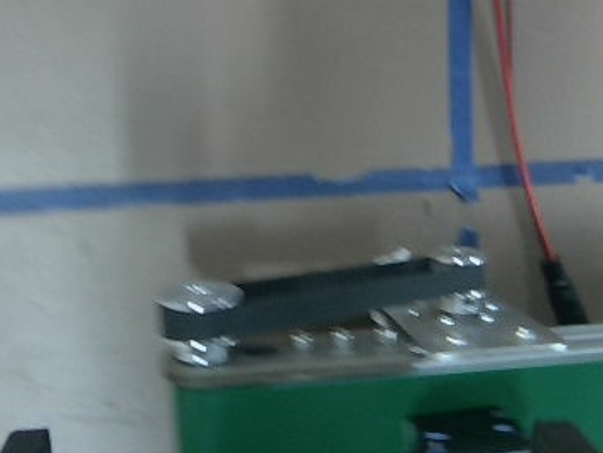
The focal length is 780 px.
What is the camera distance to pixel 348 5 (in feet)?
1.009

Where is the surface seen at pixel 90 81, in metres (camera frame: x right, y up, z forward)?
(-0.081, 0.056, 0.294)

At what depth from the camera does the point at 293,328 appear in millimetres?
270

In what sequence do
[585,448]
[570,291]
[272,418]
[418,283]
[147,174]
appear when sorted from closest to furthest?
[585,448]
[272,418]
[418,283]
[147,174]
[570,291]

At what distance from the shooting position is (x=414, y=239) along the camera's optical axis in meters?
0.333

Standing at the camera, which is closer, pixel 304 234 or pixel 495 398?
pixel 495 398

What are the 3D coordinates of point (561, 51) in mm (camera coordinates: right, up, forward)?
(107, 72, 329)

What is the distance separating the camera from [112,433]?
0.325m

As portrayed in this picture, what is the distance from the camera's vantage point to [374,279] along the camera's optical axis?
0.917 feet

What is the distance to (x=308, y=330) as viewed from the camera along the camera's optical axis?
271mm

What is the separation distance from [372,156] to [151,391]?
0.132 meters

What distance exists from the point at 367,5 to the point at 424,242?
0.100m

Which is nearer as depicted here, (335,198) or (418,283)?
(418,283)

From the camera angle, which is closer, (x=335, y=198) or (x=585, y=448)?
(x=585, y=448)

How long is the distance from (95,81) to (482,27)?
157 mm

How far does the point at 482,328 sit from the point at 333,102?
0.337ft

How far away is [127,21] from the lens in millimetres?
292

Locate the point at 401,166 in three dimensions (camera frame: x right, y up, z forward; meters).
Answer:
(0.041, 0.025, 0.326)

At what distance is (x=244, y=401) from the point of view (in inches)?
10.10

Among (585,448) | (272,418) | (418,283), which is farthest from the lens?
(418,283)

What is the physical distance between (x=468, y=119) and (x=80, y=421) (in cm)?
20.2

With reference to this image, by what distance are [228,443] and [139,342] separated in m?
0.077

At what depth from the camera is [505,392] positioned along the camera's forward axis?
0.274 metres
